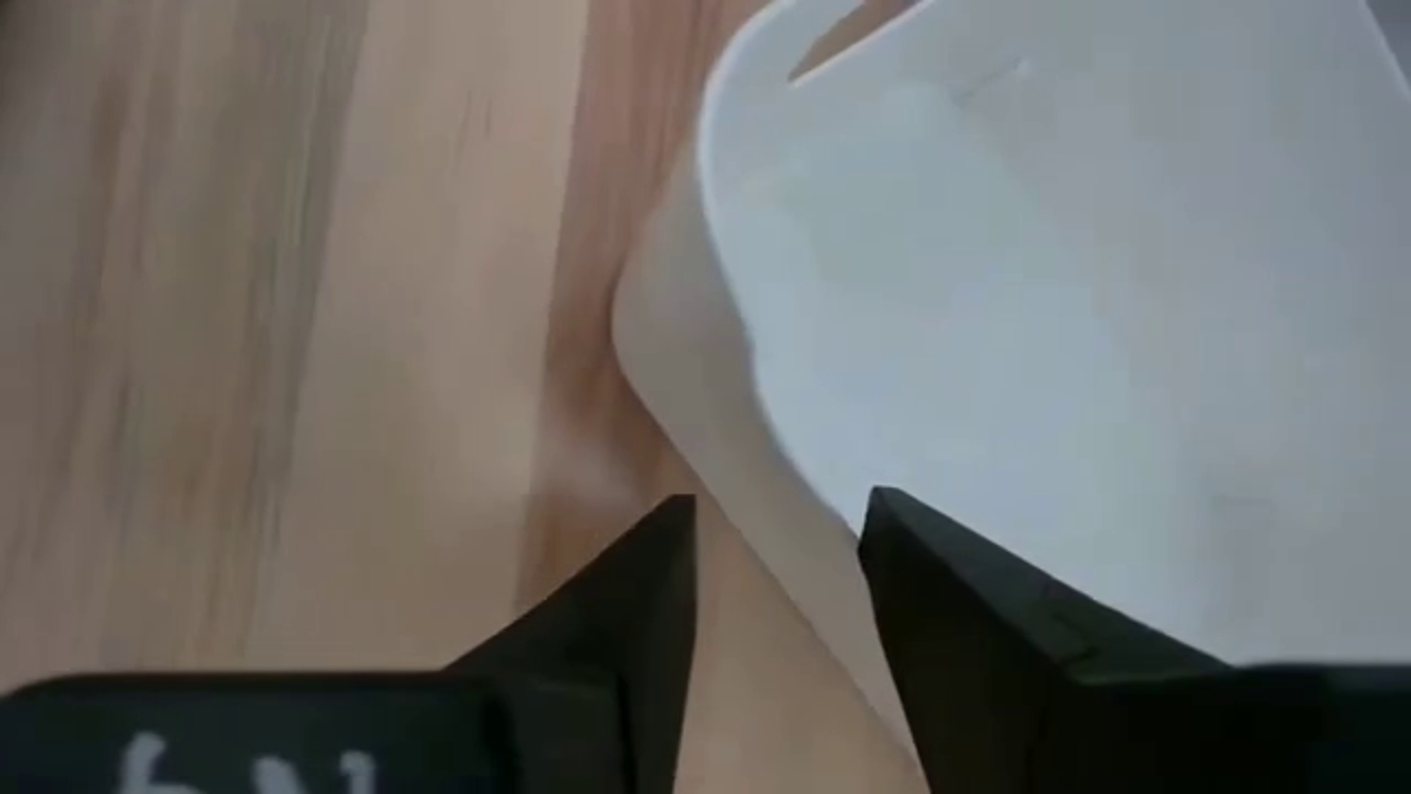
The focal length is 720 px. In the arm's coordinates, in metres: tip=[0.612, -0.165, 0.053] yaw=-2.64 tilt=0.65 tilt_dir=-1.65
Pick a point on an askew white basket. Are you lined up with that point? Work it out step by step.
Askew white basket: pixel (1059, 290)
Going straight down, the gripper lands at: (673, 521)
Offset right in the image ≈ 0.111 m
Offset up in the image ≈ 0.062 m
Image right, in the arm's axes = (cos(yaw), sin(yaw)) = (cos(-2.64), sin(-2.64)) = (-0.877, -0.481)
Image up, in the arm's axes = (-sin(yaw), cos(yaw)) = (0.481, -0.877)
Move = offset right × image right + offset up × image up = 0.111 × (-0.877, -0.481) + 0.062 × (0.481, -0.877) = (-0.068, -0.108) m
Goal = tip + move = (0.612, -0.165) + (-0.068, -0.108) = (0.544, -0.273) m
Distance to move = √((-0.068)² + (-0.108)²) = 0.128 m
Lined up (within 0.02 m)? 0.128 ≥ 0.02, so no
